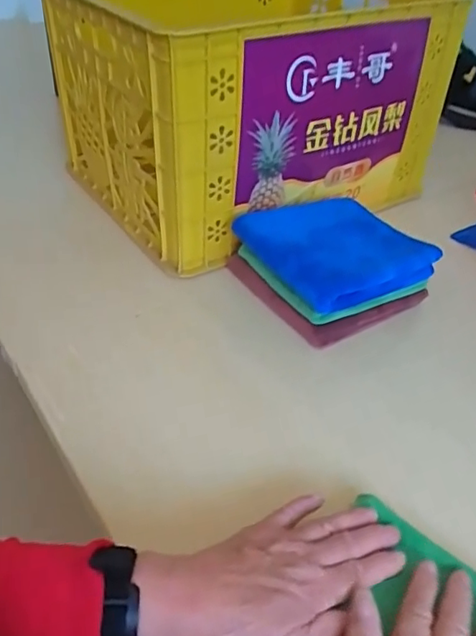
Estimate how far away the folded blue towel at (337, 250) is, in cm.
65.4
